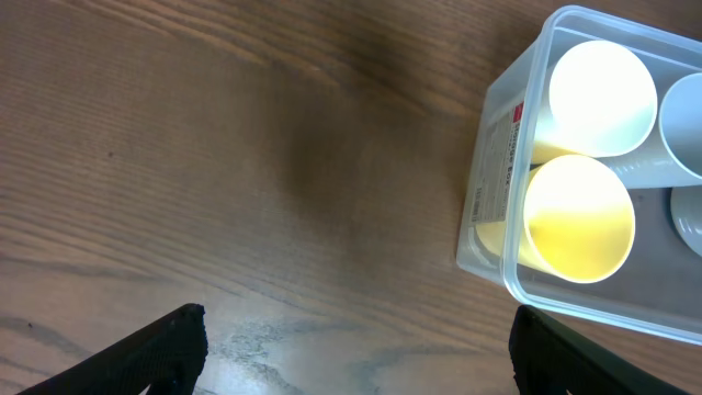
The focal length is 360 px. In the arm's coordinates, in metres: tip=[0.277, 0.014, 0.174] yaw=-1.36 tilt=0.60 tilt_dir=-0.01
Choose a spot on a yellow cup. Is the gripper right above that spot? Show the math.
Yellow cup: pixel (576, 241)
Going straight down, the gripper lands at: (316, 269)
Offset right in the image ~ 0.174 m
Offset up in the image ~ 0.023 m
Image right, in the arm's axes = (cos(yaw), sin(yaw)) = (cos(-1.36), sin(-1.36)) = (0.209, -0.978)
Image up, in the arm's axes = (-sin(yaw), cos(yaw)) = (0.978, 0.209)
Move = offset right * image right + offset up * image up = 0.174 * (0.209, -0.978) + 0.023 * (0.978, 0.209) = (0.059, -0.165) m
Goal = tip + move = (0.277, 0.014) + (0.059, -0.165) = (0.336, -0.151) m
Distance to move = sqrt(0.059**2 + (-0.165)**2) = 0.175 m
Lined up (within 0.02 m)? 0.175 >= 0.02, so no
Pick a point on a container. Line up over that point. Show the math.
Container: pixel (644, 301)
Going straight down, the gripper lands at: (316, 269)
Offset right in the image ~ 0.289 m
Offset up in the image ~ -0.027 m
Image right, in the arm's axes = (cos(yaw), sin(yaw)) = (cos(-1.36), sin(-1.36)) = (0.209, -0.978)
Image up, in the arm's axes = (-sin(yaw), cos(yaw)) = (0.978, 0.209)
Move = offset right * image right + offset up * image up = 0.289 * (0.209, -0.978) + (-0.027) * (0.978, 0.209) = (0.034, -0.288) m
Goal = tip + move = (0.277, 0.014) + (0.034, -0.288) = (0.311, -0.274) m
Distance to move = sqrt(0.034**2 + (-0.288)**2) = 0.290 m
Lined up before moving (within 0.02 m)? 0.290 >= 0.02, so no
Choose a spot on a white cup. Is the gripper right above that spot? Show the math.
White cup: pixel (598, 109)
Going straight down, the gripper lands at: (316, 269)
Offset right in the image ~ 0.173 m
Offset up in the image ~ 0.108 m
Image right, in the arm's axes = (cos(yaw), sin(yaw)) = (cos(-1.36), sin(-1.36)) = (0.209, -0.978)
Image up, in the arm's axes = (-sin(yaw), cos(yaw)) = (0.978, 0.209)
Move = offset right * image right + offset up * image up = 0.173 * (0.209, -0.978) + 0.108 * (0.978, 0.209) = (0.142, -0.147) m
Goal = tip + move = (0.277, 0.014) + (0.142, -0.147) = (0.419, -0.133) m
Distance to move = sqrt(0.142**2 + (-0.147)**2) = 0.204 m
Lined up (within 0.02 m)? 0.204 >= 0.02, so no
